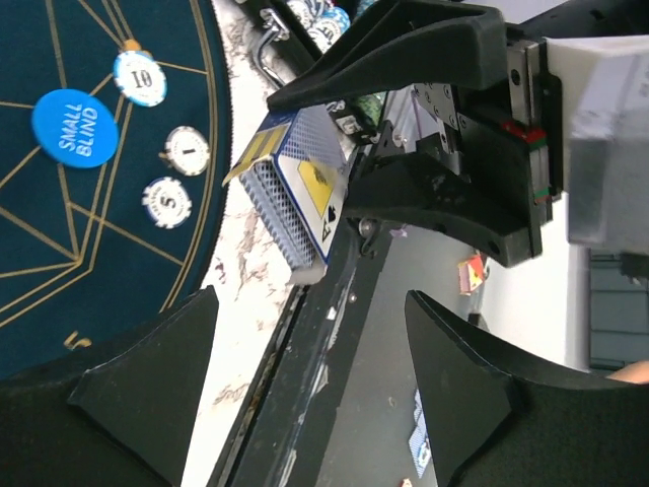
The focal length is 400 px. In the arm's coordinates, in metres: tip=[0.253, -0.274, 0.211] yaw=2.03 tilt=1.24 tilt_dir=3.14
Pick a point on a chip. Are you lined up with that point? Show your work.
Chip: pixel (165, 198)
Going straight down, the gripper lands at: (89, 300)
Offset right in the picture ~ 0.048 m
Offset up in the picture ~ 0.079 m
Picture right, in the arm's axes = (cos(yaw), sin(yaw)) = (cos(2.03), sin(2.03)) = (-0.443, 0.896)
Picture up, in the arm's axes = (-sin(yaw), cos(yaw)) = (-0.896, -0.443)
Move = offset right * picture right + offset up * picture up = 0.048 * (-0.443, 0.896) + 0.079 * (-0.896, -0.443) = (-0.092, 0.008) m
Goal = tip + move = (0.253, -0.274) + (-0.092, 0.008) = (0.161, -0.266) m
Length of the move = sqrt((-0.092)**2 + 0.008**2) = 0.092 m
Lined up (within 0.02 m)? 0.092 >= 0.02, so no
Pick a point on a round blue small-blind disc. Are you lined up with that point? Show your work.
Round blue small-blind disc: pixel (75, 127)
Going straight down, the gripper lands at: (89, 300)
Offset right in the picture ~ -0.021 m
Offset up in the picture ~ 0.111 m
Picture right, in the arm's axes = (cos(yaw), sin(yaw)) = (cos(2.03), sin(2.03)) = (-0.443, 0.896)
Picture up, in the arm's axes = (-sin(yaw), cos(yaw)) = (-0.896, -0.443)
Move = offset right * picture right + offset up * picture up = -0.021 * (-0.443, 0.896) + 0.111 * (-0.896, -0.443) = (-0.090, -0.068) m
Goal = tip + move = (0.253, -0.274) + (-0.090, -0.068) = (0.163, -0.342) m
Length of the move = sqrt((-0.090)**2 + (-0.068)**2) = 0.113 m
Lined up (within 0.02 m)? 0.113 >= 0.02, so no
